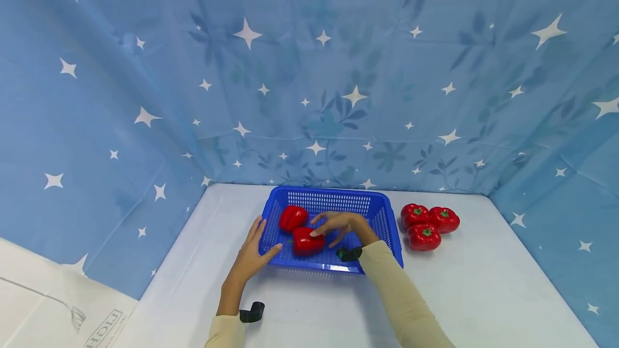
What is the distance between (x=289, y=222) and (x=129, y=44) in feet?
1.828

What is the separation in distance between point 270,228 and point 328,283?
0.699 ft

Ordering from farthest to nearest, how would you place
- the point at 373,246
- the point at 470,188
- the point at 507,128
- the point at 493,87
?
the point at 470,188
the point at 507,128
the point at 493,87
the point at 373,246

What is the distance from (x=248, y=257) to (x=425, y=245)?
1.444 feet

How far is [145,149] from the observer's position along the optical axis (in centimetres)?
51.9

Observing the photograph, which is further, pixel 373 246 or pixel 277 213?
pixel 277 213

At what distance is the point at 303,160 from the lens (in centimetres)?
76.0

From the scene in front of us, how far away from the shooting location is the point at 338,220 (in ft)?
1.817

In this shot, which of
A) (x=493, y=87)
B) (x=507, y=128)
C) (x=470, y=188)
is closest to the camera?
(x=493, y=87)

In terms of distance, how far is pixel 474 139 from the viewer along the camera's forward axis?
0.637 m

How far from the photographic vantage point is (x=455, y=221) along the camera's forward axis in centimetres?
61.7

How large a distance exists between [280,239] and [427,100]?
564mm

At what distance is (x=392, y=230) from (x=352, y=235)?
0.334ft

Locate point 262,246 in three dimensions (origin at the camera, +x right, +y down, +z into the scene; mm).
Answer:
(-108, 199, 561)

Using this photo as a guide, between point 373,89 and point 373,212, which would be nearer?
point 373,89

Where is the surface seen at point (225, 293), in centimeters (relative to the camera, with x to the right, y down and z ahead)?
(-16.0, 26.6, 45.2)

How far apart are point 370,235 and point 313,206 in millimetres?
232

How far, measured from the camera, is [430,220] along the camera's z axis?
2.043 feet

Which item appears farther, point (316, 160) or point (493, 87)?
point (316, 160)

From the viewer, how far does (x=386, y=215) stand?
0.618 m

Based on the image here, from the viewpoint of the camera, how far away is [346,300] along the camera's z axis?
1.757 feet

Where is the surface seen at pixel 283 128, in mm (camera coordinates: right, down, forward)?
(-65, -146, 661)

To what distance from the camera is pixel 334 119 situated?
0.629 metres
